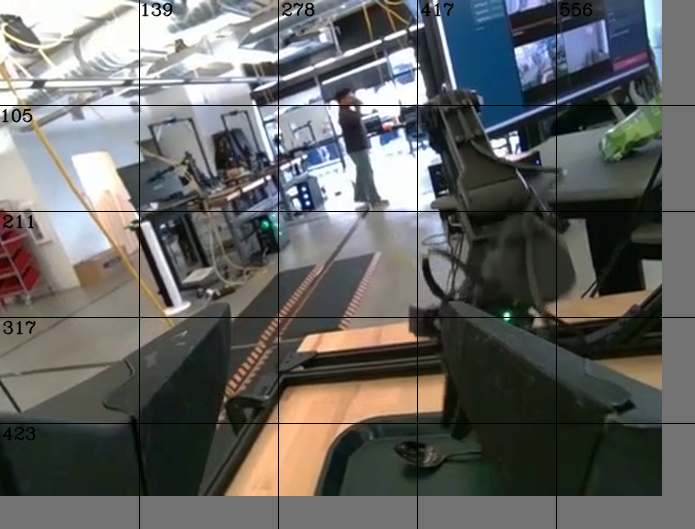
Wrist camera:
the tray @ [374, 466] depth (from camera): 0.5m
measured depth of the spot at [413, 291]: 3.0m
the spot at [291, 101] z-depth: 5.2m
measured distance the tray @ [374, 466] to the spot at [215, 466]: 0.2m
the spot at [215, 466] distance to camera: 0.6m
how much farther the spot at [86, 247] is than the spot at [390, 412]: 4.7m
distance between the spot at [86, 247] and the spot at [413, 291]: 4.3m
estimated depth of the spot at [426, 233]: 4.0m
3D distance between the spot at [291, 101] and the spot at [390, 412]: 5.0m
